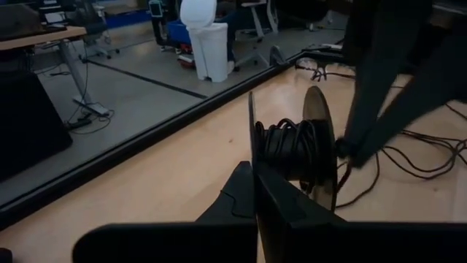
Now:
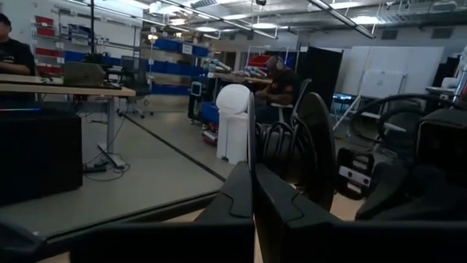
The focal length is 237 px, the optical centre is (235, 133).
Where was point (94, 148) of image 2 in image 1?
[70, 103]
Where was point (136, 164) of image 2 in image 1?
[119, 107]
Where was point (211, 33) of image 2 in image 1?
out of view
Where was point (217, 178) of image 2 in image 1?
[203, 99]
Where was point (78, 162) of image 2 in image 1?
[57, 122]
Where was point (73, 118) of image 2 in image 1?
[26, 77]
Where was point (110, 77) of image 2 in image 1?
[49, 17]
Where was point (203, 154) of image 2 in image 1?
[185, 80]
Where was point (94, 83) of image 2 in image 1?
[31, 29]
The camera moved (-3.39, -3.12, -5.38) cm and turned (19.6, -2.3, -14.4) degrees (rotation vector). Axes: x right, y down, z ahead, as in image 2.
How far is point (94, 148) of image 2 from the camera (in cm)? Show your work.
In image 1: (70, 103)
Lens distortion: small
Corrected for the turn = (70, 103) rotated by (-19.6, 2.3, 14.4) degrees = (88, 146)
Disparity in x = 88 - 94 = -6 px, too small to triangulate
Depth ≈ 257.9 cm
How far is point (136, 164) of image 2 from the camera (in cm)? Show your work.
In image 1: (119, 107)
Lens distortion: small
Corrected for the turn = (119, 107) rotated by (-19.6, 2.3, 14.4) degrees = (130, 161)
Disparity in x = 130 - 136 = -6 px, too small to triangulate
Depth ≈ 238.1 cm
